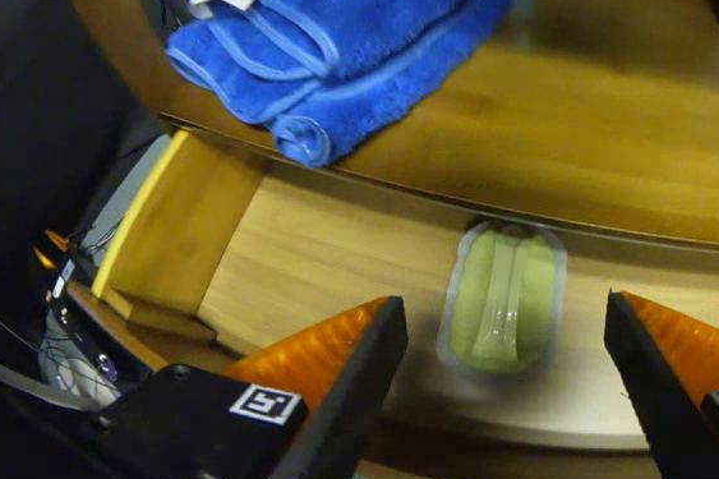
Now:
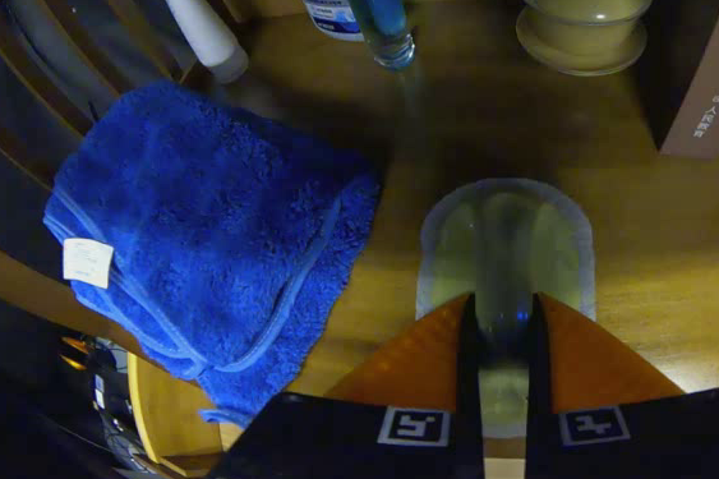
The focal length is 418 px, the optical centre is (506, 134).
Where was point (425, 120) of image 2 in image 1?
out of view
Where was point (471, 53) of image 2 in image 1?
out of view
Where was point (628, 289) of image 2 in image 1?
[702, 97]
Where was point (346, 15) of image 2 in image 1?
out of view
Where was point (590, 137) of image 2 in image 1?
[670, 13]
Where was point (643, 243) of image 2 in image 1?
[711, 73]
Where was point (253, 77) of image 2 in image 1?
out of view
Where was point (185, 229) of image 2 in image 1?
out of view
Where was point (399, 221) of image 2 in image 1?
[521, 31]
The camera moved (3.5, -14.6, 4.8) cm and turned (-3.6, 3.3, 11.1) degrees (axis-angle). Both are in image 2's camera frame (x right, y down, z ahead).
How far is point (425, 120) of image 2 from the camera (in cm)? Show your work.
Match in image 1: out of view, so can't triangulate
Depth by eye ≈ 25.3 cm
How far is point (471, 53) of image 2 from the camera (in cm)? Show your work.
Match in image 1: out of view, so can't triangulate
Depth by eye ≈ 28.7 cm
